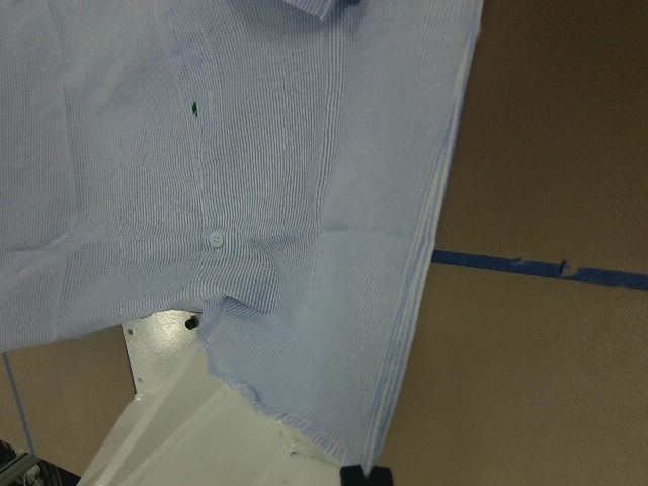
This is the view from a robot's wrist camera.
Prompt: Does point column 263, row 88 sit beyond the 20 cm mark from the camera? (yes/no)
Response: yes

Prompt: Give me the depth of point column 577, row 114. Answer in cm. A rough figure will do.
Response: 27

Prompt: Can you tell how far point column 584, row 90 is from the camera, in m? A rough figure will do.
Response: 0.26

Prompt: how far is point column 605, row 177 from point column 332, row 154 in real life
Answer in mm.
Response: 165

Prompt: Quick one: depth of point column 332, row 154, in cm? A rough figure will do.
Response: 31

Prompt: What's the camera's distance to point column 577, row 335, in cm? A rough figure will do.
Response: 31

